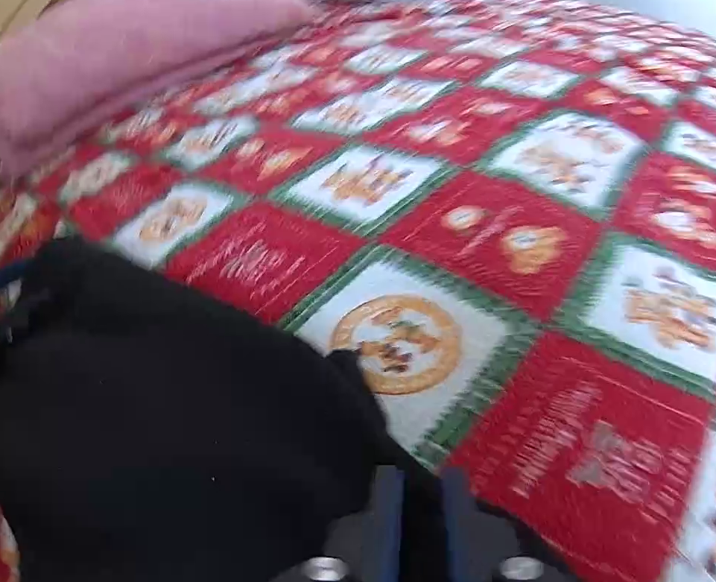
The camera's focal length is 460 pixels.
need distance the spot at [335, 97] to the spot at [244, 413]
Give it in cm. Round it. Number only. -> 36
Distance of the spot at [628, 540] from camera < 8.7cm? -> No
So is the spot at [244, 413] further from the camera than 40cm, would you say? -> No
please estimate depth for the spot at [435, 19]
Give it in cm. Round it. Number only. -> 72
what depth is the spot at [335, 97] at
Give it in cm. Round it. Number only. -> 43
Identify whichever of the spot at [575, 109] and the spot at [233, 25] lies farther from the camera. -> spot at [233, 25]
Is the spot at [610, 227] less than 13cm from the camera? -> No
